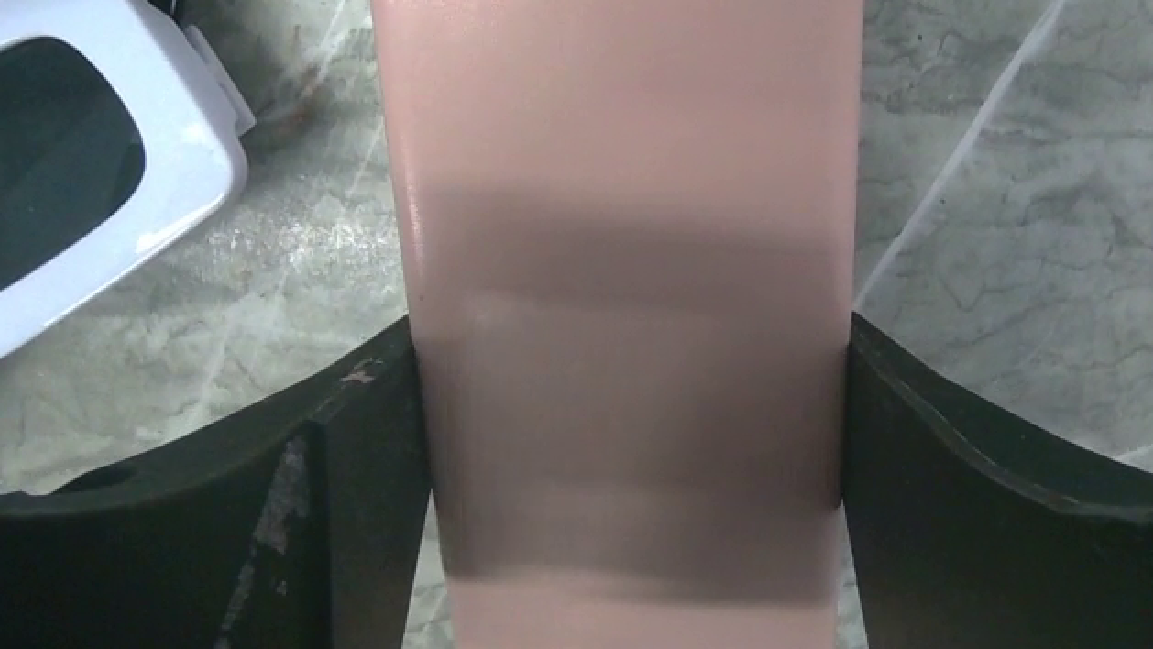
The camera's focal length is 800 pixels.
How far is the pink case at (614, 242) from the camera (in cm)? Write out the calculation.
Physical size ≈ 6.5 cm
Opposite edges: (402, 242), (853, 242)
Size in the image = 853 - 402 = 451 px
Depth = focal length × physical size / size in the image = 800 × 6.5 / 451 = 11.5 cm
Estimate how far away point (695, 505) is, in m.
0.124
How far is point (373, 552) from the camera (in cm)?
10.6
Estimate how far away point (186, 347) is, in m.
0.155
